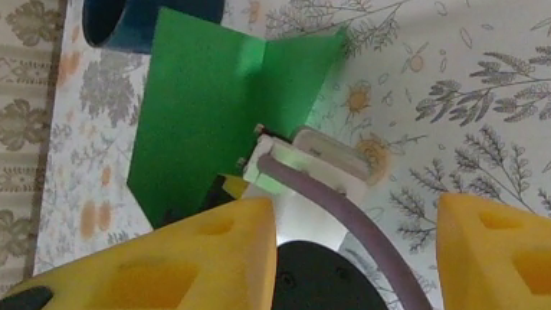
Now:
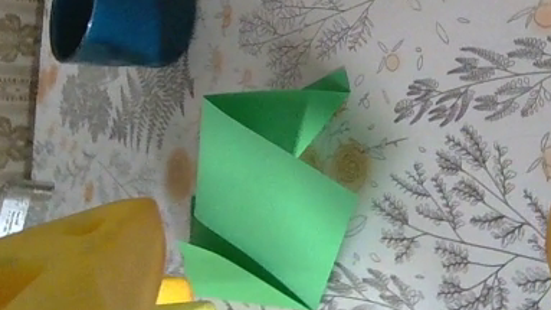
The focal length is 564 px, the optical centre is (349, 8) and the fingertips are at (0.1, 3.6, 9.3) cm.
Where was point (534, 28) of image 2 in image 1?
out of view
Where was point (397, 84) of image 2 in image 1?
[420, 84]
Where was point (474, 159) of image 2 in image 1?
[491, 158]
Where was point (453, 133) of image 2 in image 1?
[473, 132]
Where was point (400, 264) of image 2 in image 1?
[414, 255]
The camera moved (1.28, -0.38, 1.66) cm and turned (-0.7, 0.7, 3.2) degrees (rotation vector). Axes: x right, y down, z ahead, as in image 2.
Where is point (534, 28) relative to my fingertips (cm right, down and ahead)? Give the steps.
In image 1: out of view, so can't triangulate
Depth by eye ≈ 25.0 cm
Right of the camera = (x − centre x) × depth / focal length = (534 − 349) × 25.0 / 564 = 8.2 cm
Down from the camera = (y − centre y) × depth / focal length = (28 − 8) × 25.0 / 564 = 0.9 cm
From the fingertips = (right, down, depth) − fingertips = (8.2, 0.9, 25.0) − (0.1, 3.6, 9.3) = (8.1, -2.7, 15.7) cm
If I closed now, would that point be between the fingertips? no
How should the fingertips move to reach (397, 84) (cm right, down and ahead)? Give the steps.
In image 1: (420, 84)
Lens distortion: small
Corrected for the turn = (420, 84) rotated by (0.7, -0.7, -3.2) degrees = (417, 73)
Parallax in x = 417 − 397 = 20 px
Pixels from centre = 417 − 349 = 68 px
Depth = (focal length × move right − pixels from centre × move ahead) / parallax = (564 × 1.28 − 68 × 1.66) / 20 = (721.92 − 112.88) / 20 = 609.04 / 20 = 30.5 cm
Right of the camera = (x − centre x) × depth / focal length = (397 − 349) × 30.5 / 564 = 2.6 cm
Down from the camera = (y − centre y) × depth / focal length = (84 − 8) × 30.5 / 564 = 4.1 cm
From the fingertips = (right, down, depth) − fingertips = (2.6, 4.1, 30.5) − (0.1, 3.6, 9.3) = (2.5, 0.5, 21.2) cm
If I closed now, would that point be between the fingertips? no
